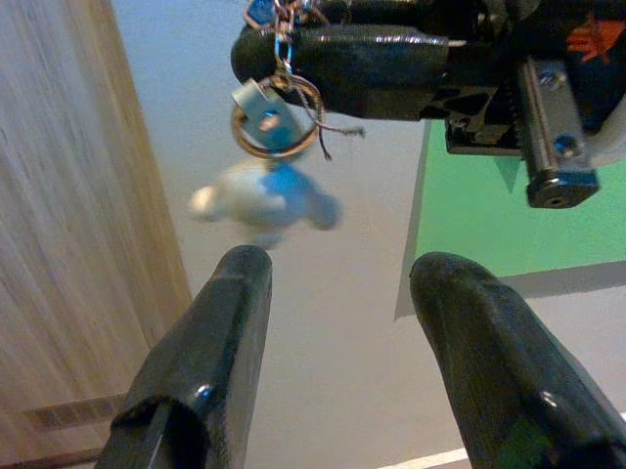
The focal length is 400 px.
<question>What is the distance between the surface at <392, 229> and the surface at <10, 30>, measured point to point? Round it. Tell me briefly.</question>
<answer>Just about 51 centimeters.</answer>
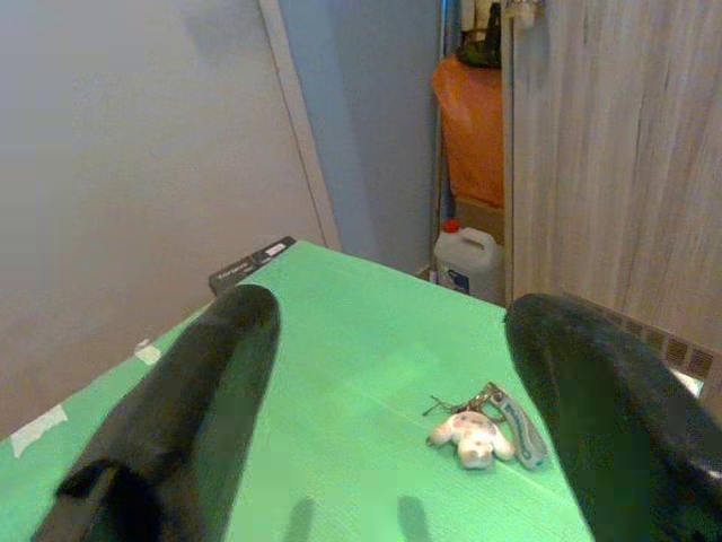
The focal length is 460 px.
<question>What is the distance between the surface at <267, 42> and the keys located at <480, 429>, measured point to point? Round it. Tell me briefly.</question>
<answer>Just about 78 centimeters.</answer>
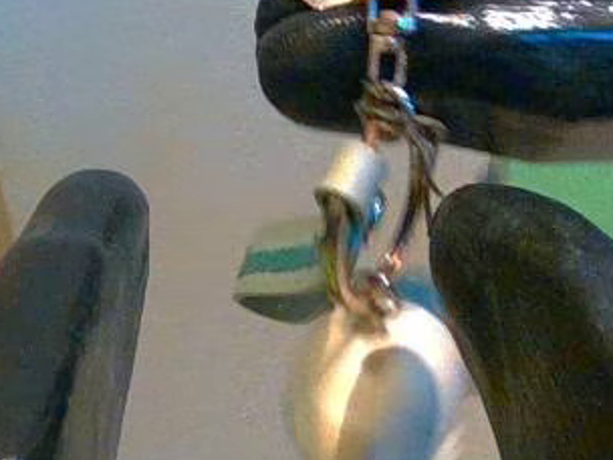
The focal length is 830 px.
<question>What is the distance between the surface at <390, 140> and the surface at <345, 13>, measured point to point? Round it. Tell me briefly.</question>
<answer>Just about 2 centimeters.</answer>
